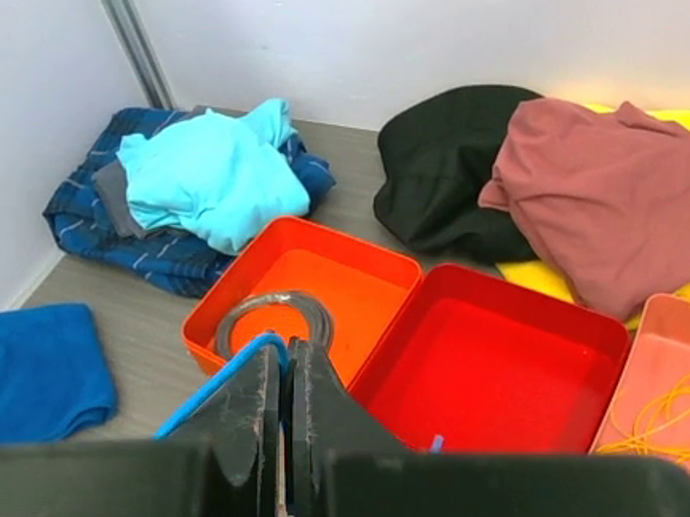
1. Estimate the distance from the camera to pixel (499,120).
A) 66 centimetres B) 23 centimetres C) 39 centimetres
A) 66 centimetres
2. Estimate the distance from the camera to pixel (531,74).
A) 150 centimetres B) 68 centimetres C) 31 centimetres
B) 68 centimetres
3. Estimate the distance from the camera to pixel (79,418).
A) 31 centimetres B) 60 centimetres
B) 60 centimetres
